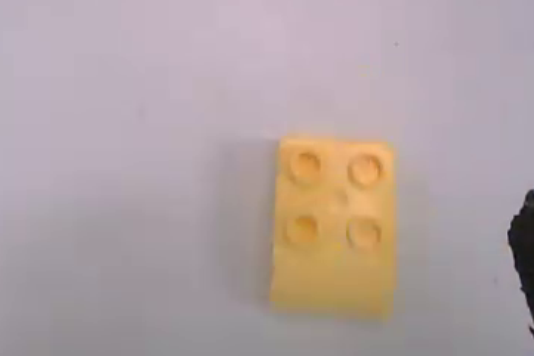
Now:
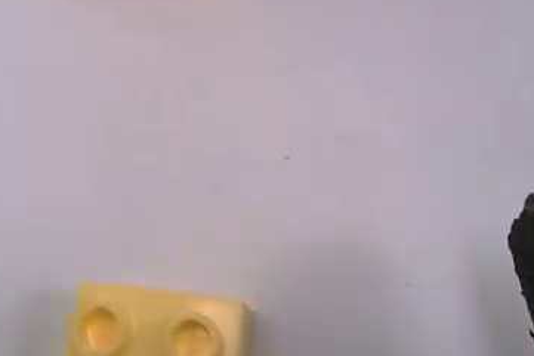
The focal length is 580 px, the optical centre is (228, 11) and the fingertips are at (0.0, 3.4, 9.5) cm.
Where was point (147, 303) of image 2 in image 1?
[338, 147]
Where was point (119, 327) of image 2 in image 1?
[322, 161]
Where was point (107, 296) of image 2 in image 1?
[311, 143]
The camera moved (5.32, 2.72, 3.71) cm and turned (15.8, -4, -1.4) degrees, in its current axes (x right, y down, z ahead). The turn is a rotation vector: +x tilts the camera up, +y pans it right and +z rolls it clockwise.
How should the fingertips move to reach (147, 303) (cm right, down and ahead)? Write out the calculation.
In image 1: (338, 147)
Lens distortion: small
With the camera's turn undone = (338, 147) rotated by (-15.8, 4, 1.4) degrees = (390, 340)
Disparity in x = 390 - 147 = 243 px
Pixels from centre = 390 - 228 = 162 px
Depth = (focal length * move right - pixels from centre * move ahead) / disparity = (580 * 5.32 - 162 * 3.71) / 243 = (3085.6 - 601.02) / 243 = 2484.58 / 243 = 10.2 cm
Right of the camera = (x - centre x) * depth / focal length = (147 - 228) * 10.2 / 580 = -1.4 cm
Down from the camera = (y - centre y) * depth / focal length = (303 - 11) * 10.2 / 580 = 5.1 cm
From the fingertips = (right, down, depth) - fingertips = (-1.4, 5.1, 10.2) - (0.0, 3.4, 9.5) = (-1.4, 1.7, 0.7) cm
Would the fingertips close on that exact spot? no
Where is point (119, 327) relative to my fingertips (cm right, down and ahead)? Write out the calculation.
In image 1: (322, 161)
Lens distortion: small
With the camera's turn undone = (322, 161) rotated by (-15.8, 4, 1.4) degrees = (372, 357)
Disparity in x = 372 - 119 = 253 px
Pixels from centre = 372 - 228 = 144 px
Depth = (focal length * move right - pixels from centre * move ahead) / disparity = (580 * 5.32 - 144 * 3.71) / 253 = (3085.6 - 534.24) / 253 = 2551.36 / 253 = 10.1 cm
Right of the camera = (x - centre x) * depth / focal length = (119 - 228) * 10.1 / 580 = -1.9 cm
Down from the camera = (y - centre y) * depth / focal length = (327 - 11) * 10.1 / 580 = 5.5 cm
From the fingertips = (right, down, depth) - fingertips = (-1.9, 5.5, 10.1) - (0.0, 3.4, 9.5) = (-1.9, 2.1, 0.6) cm
Would the fingertips close on that exact spot? no
